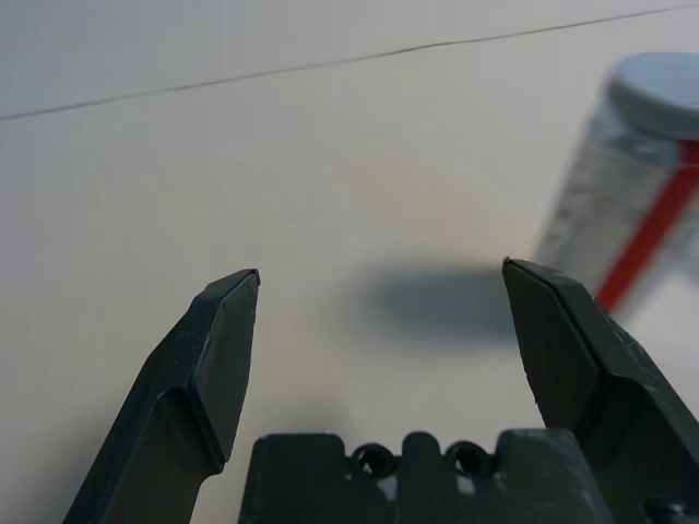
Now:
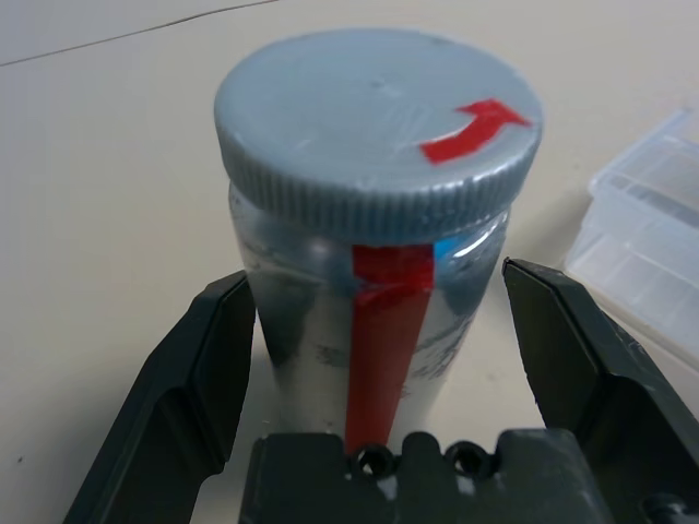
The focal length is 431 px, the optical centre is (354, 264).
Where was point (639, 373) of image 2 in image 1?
on the gripper
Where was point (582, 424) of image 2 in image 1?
on the gripper
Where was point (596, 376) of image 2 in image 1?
on the gripper
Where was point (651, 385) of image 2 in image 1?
on the gripper
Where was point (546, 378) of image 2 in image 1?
on the gripper
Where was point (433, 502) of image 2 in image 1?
on the gripper
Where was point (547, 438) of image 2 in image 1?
on the gripper
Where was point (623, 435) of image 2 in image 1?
on the gripper
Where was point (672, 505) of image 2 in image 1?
on the gripper
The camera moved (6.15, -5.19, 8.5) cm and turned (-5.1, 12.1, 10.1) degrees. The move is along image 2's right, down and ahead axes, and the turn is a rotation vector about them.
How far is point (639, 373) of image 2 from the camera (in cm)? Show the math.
Match in image 1: it moves with the camera, so can't triangulate
Estimated depth ≈ 7.4 cm
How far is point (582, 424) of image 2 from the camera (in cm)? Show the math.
Match in image 1: it moves with the camera, so can't triangulate
Estimated depth ≈ 8.3 cm
